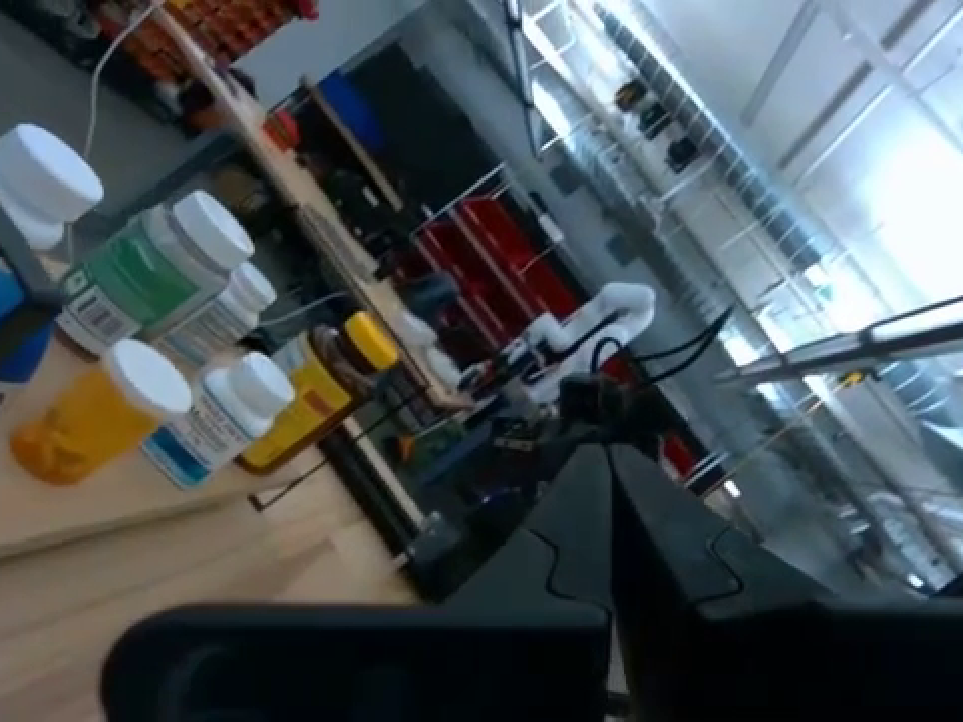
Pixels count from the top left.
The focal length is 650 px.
Input: Were this image turned on its side clockwise, would the yellow cap near column 368, row 333 be shown below or above the white cap near column 215, row 231?
Output: below
Input: Quick one: tapping the white-capped bottle near column 203, row 440 to move it nearer the yellow cap near column 368, row 333. right or left side, as seen in the image?
Output: left
Input: For the white cap near column 215, row 231 to come late in a sideways sweep across the picture, which side should the sweep start on, left or right?
Output: right
